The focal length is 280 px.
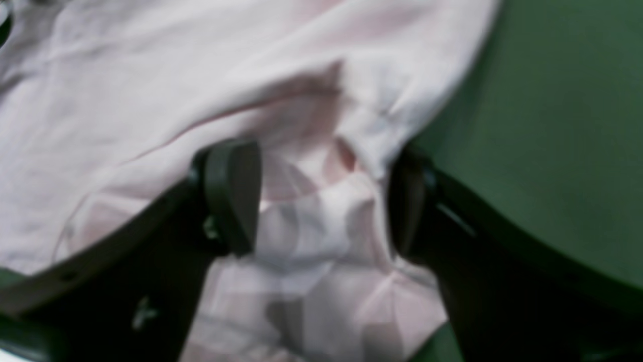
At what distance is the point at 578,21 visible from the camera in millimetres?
98

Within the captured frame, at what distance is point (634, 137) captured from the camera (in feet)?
0.31

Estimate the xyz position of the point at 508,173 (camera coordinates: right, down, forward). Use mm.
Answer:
(73, -3, 107)

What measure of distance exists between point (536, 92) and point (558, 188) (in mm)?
37

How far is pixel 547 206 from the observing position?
10.4 cm

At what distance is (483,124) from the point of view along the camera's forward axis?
0.11 metres

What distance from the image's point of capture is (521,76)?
0.10 m

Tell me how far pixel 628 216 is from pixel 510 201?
0.121ft

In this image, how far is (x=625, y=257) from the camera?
0.316ft

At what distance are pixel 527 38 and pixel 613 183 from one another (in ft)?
0.20

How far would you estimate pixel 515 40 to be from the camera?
0.340ft

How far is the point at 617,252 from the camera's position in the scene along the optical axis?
3.83 inches

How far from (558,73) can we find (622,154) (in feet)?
0.12

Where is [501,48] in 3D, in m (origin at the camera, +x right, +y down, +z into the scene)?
(0.068, -0.051, 0.104)

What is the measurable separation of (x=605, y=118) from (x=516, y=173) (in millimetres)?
33

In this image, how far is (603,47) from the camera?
0.10 metres

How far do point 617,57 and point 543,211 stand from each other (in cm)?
5.9

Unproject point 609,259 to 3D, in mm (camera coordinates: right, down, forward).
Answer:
(104, 28, 98)
